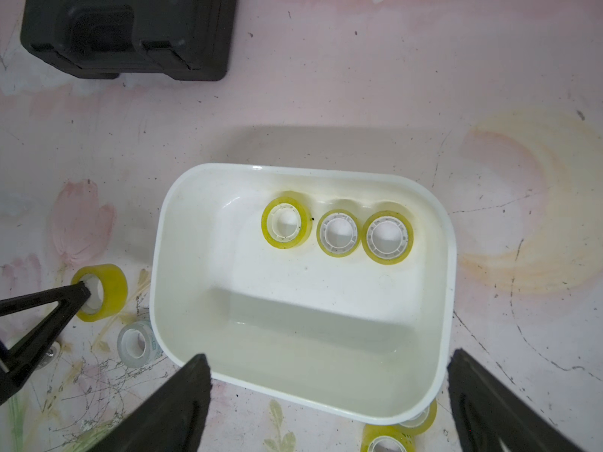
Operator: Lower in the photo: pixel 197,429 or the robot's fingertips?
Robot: pixel 197,429
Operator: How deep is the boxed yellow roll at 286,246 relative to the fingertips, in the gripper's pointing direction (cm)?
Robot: 14.8 centimetres
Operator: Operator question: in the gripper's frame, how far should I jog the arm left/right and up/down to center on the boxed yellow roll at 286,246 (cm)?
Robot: left 4.0 centimetres, then down 4.2 centimetres
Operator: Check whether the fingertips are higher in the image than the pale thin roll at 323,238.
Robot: no
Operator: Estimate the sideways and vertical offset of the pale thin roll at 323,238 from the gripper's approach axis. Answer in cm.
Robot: left 0.5 centimetres, then down 3.6 centimetres
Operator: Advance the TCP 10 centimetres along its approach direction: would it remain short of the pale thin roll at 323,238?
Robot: yes
